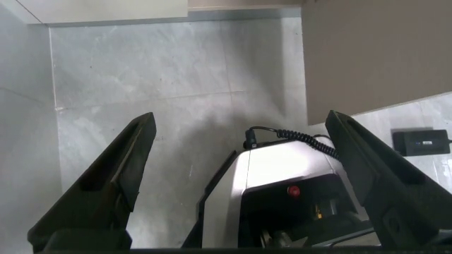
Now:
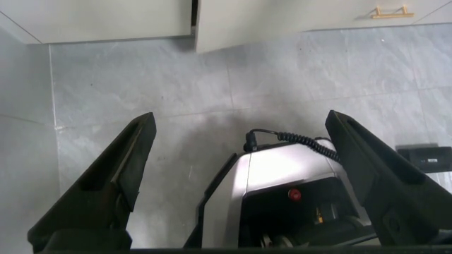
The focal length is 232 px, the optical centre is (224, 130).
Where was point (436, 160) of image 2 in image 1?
[430, 142]
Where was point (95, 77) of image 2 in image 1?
[95, 60]
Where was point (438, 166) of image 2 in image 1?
[433, 149]
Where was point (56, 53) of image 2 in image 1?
[56, 35]
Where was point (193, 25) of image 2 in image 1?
[190, 6]
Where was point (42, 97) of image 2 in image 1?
[43, 77]
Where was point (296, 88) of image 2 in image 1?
[293, 72]
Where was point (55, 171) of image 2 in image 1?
[56, 150]
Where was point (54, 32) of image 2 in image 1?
[54, 11]
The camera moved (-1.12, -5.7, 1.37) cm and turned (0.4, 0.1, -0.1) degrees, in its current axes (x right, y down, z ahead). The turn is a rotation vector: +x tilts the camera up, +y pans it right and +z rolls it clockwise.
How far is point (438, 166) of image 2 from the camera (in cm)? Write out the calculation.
Same point in image 1: (433, 149)
Lens distortion: too large to triangulate
Depth ≈ 85.8 cm
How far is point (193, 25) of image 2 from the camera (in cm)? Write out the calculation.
Same point in image 1: (190, 6)
Lens distortion: small
Corrected for the turn = (190, 6) rotated by (-0.4, -0.1, 0.1) degrees = (190, 8)
Parallax in y = 8 - 25 = -17 px
Pixels from centre = 8 - 130 = -122 px
Depth = (focal length · move down - pixels from centre · move ahead) / parallax = (232 · (-5.7) - (-122) · 1.37) / (-17) = (-1322.4 - (-167.14)) / (-17) = -1155.26 / (-17) = 68.0 cm
